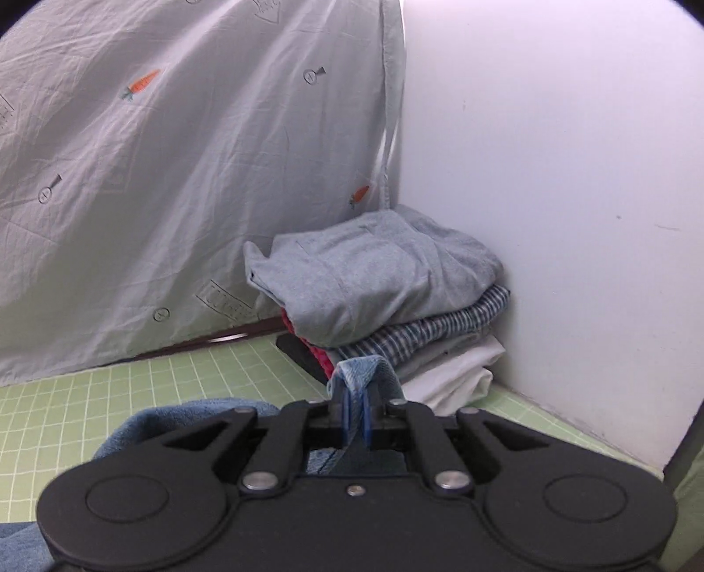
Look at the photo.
The camera sees the surface at (320,186) at a depth of 54.8 cm.
Taking depth into account, the surface at (503,39) and the surface at (204,77) are 47.2 cm apart.
Along the camera's viewing axis, the surface at (503,39) is 35.1 cm out.
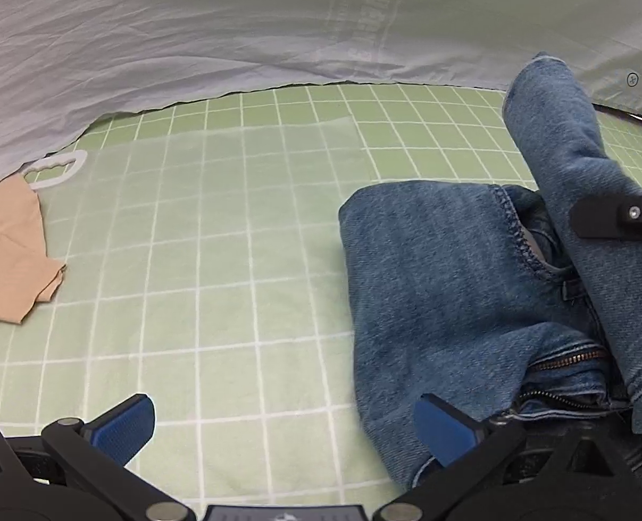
The camera sees the surface at (309,167) at a depth of 34.1 cm.
Taking depth into account, the surface at (165,11) and the surface at (206,422) are 41.0 cm apart.
Along the camera's viewing axis, the surface at (15,322) is 22.9 cm out.
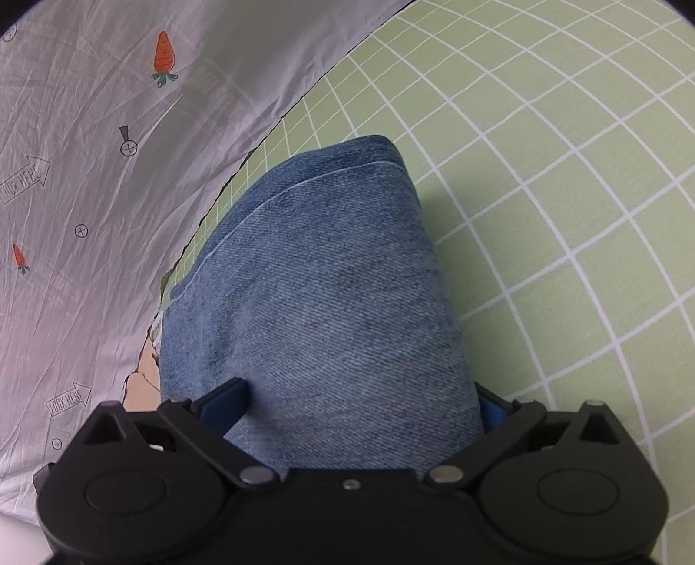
The camera sees the surface at (535,85) at a depth of 14.3 cm.
Taking depth into account, the surface at (175,74) and the surface at (106,359) are 56.4 cm apart.
Along the camera's viewing axis, the surface at (106,359) is 52.7 cm out.
